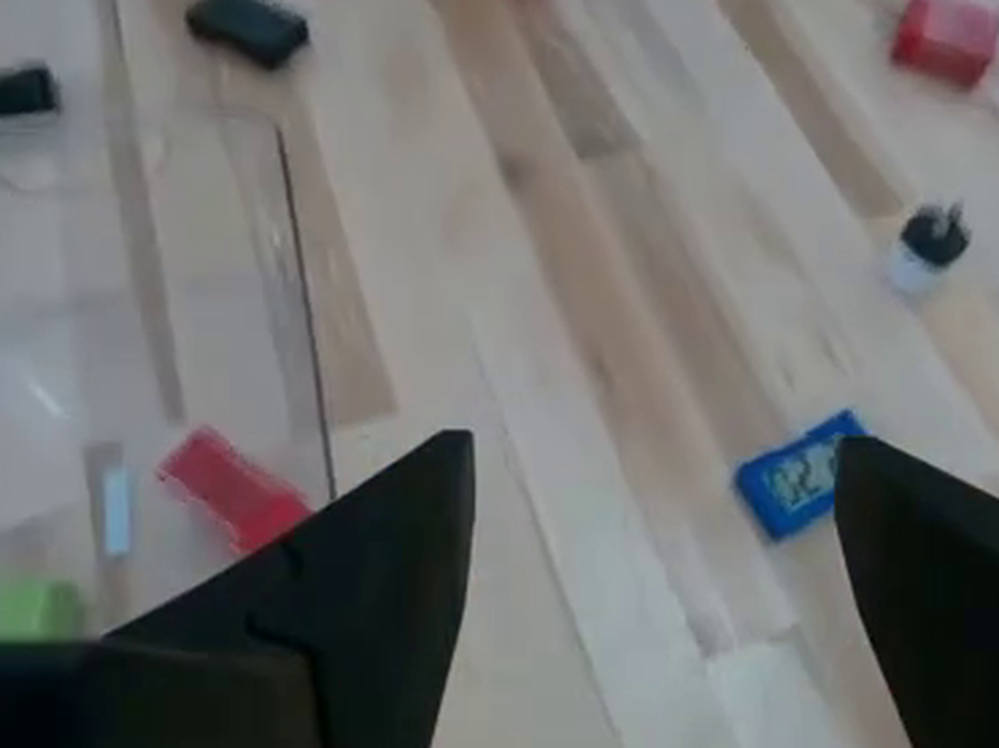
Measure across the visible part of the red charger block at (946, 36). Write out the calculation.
Actual size: about 5.9 cm
Edge pixels: (899, 21), (994, 53)
Size in pixels = sqrt((994 - 899)^2 + (53 - 21)^2) = 100 px
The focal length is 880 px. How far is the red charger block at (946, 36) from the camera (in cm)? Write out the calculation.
Depth = focal length * actual size / size in pixels = 880 * 5.9 / 100 = 51.9 cm
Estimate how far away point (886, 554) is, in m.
0.092
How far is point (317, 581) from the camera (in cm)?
6.7
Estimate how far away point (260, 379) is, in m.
0.405
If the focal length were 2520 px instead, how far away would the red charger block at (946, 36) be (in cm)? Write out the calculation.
Depth = focal length * actual size / size in pixels = 2520 * 5.9 / 100 = 148.7 cm
